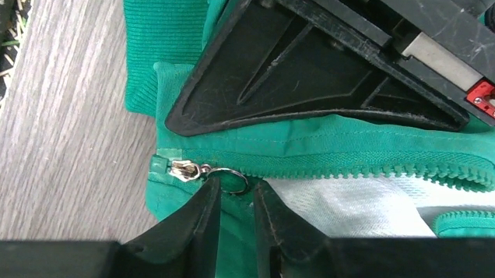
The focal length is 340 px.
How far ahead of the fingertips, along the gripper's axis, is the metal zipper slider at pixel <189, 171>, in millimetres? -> 6
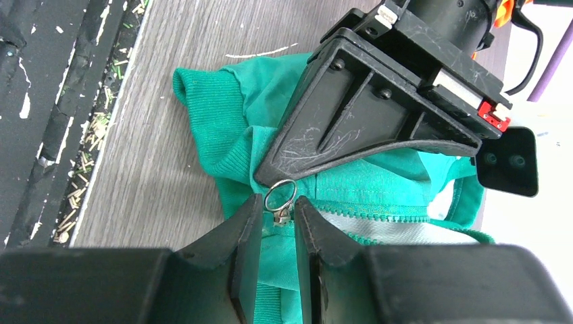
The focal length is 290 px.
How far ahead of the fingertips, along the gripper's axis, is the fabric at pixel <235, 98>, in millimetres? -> 80
